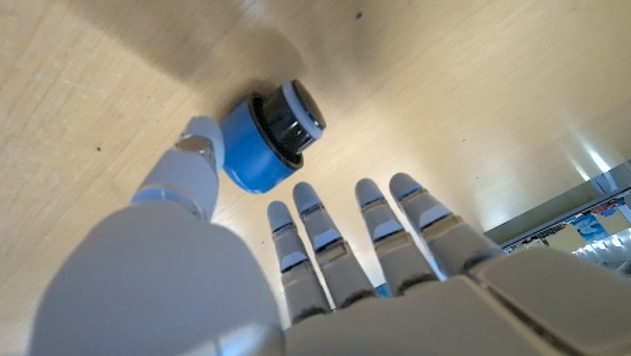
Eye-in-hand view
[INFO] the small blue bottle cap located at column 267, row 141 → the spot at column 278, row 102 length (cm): 1.8
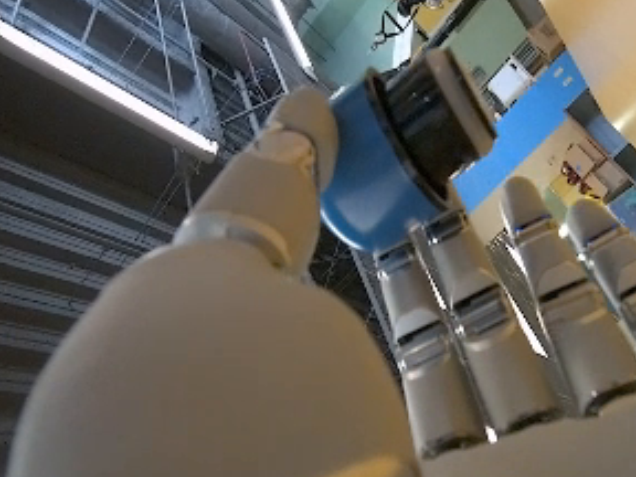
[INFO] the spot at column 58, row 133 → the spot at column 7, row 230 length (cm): 70.4
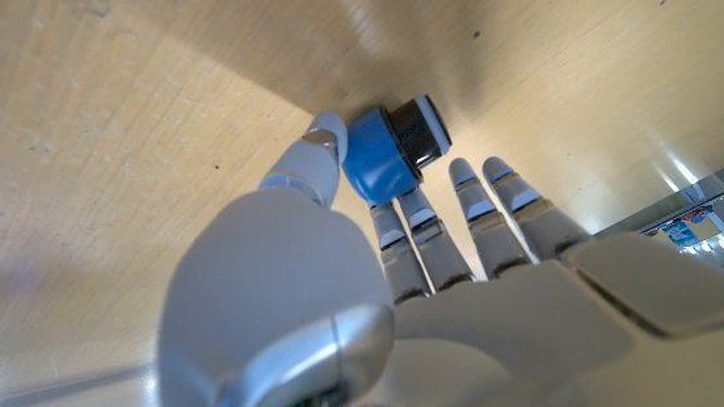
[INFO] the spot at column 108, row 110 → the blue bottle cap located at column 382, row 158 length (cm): 10.4
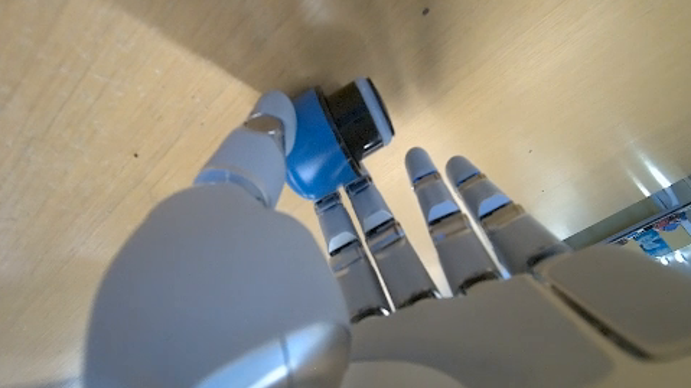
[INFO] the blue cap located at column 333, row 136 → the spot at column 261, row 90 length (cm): 4.5
